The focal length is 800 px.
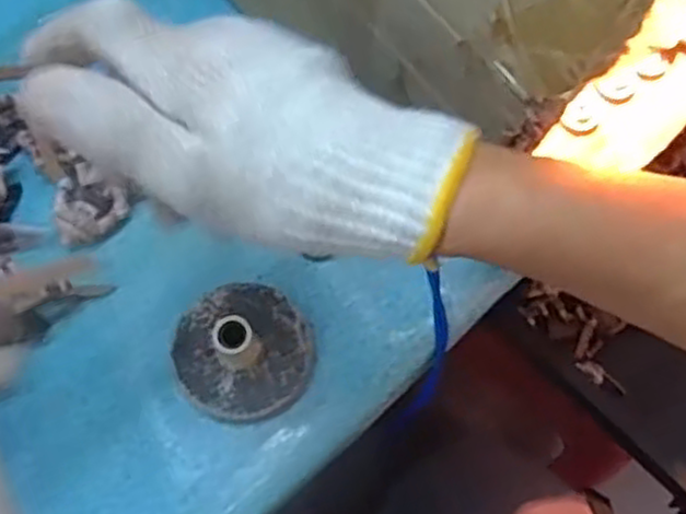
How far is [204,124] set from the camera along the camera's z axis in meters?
0.270

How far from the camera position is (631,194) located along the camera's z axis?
29.5 cm

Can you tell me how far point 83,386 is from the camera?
46.4cm

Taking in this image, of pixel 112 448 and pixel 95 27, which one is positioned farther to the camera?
pixel 112 448

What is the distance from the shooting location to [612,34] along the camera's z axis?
28.5 cm

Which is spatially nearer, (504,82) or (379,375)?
(504,82)

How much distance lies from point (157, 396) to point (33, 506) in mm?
87

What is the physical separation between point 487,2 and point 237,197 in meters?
0.139

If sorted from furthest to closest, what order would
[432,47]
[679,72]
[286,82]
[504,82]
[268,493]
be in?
[679,72] → [268,493] → [432,47] → [504,82] → [286,82]

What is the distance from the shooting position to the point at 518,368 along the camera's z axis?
771 mm

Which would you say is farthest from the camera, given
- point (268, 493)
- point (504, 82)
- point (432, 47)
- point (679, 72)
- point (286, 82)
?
point (679, 72)

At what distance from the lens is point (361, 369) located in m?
0.471

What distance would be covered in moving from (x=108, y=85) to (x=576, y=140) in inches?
12.74

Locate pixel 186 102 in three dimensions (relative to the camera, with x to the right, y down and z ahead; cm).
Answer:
(-5.3, -5.3, 27.4)

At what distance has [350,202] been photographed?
0.277 m

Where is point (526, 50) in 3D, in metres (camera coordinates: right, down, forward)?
(0.074, -0.083, 0.325)

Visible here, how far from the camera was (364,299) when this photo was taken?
19.02 inches

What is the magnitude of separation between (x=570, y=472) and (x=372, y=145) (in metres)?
0.576

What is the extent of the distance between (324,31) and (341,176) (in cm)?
20.4

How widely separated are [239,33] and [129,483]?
0.890 feet

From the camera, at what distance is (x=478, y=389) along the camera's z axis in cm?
77.0

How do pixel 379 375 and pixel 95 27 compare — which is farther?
pixel 379 375

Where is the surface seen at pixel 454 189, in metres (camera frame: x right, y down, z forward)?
(0.039, -0.023, 0.280)
